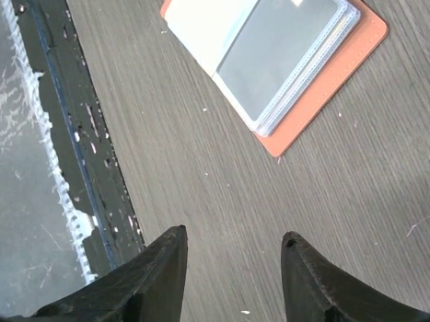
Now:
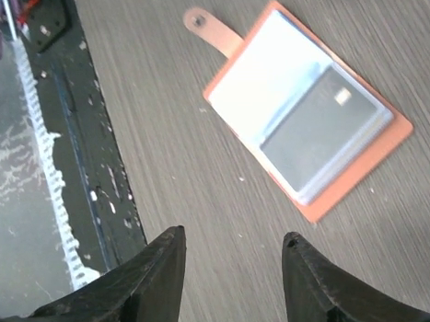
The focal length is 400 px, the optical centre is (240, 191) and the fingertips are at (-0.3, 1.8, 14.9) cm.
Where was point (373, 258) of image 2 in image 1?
[341, 198]
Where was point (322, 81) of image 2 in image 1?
out of view
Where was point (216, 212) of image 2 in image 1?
[183, 148]
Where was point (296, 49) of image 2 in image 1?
out of view
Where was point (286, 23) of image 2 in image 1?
out of view
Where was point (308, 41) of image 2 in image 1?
out of view
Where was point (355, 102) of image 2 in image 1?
[315, 1]
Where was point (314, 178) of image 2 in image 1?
[272, 103]
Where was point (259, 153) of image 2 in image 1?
[217, 78]
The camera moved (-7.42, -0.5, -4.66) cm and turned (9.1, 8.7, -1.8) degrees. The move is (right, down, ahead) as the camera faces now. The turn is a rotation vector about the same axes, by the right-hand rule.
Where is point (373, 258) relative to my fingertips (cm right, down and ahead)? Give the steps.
Match in image 1: (341, 198)
Lens distortion: small
With the camera's turn undone = (341, 198) rotated by (-9.1, -8.7, 1.8) degrees = (278, 264)
Shift in x = 278 − 373 = -95 px
Pixels from centre = 278 − 240 = 38 px
Depth = (focal length × move right − pixels from centre × move ahead) / shift = (400 × (-7.42) − 38 × (-4.66)) / (-95) = (-2968 − (-177.08)) / (-95) = -2790.92 / (-95) = 29.4 cm
Right of the camera = (x − centre x) × depth / focal length = (373 − 240) × 29.4 / 400 = 9.8 cm
Down from the camera = (y − centre y) × depth / focal length = (258 − 191) × 29.4 / 400 = 4.9 cm
From the fingertips = (right, down, depth) − fingertips = (9.8, 4.9, 29.4) − (-0.3, 1.8, 14.9) = (10.1, 3.1, 14.5) cm
If I closed now, would that point be between the fingertips? no
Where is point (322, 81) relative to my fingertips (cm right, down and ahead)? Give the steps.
Match in image 1: out of view, so can't triangulate
Depth by eye ≈ 30.3 cm
Right of the camera = (x − centre x) × depth / focal length = (322 − 240) × 30.3 / 400 = 6.2 cm
Down from the camera = (y − centre y) × depth / focal length = (81 − 191) × 30.3 / 400 = -8.3 cm
From the fingertips = (right, down, depth) − fingertips = (6.2, -8.3, 30.3) − (-0.3, 1.8, 14.9) = (6.5, -10.1, 15.4) cm
If I closed now, would that point be between the fingertips? no
